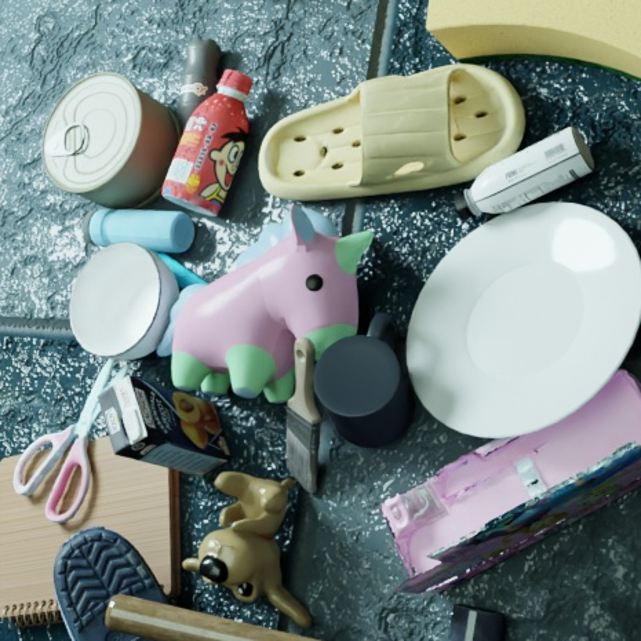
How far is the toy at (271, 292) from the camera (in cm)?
112.2
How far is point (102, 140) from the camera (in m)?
1.250
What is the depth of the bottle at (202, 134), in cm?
122.2
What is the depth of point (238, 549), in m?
1.018
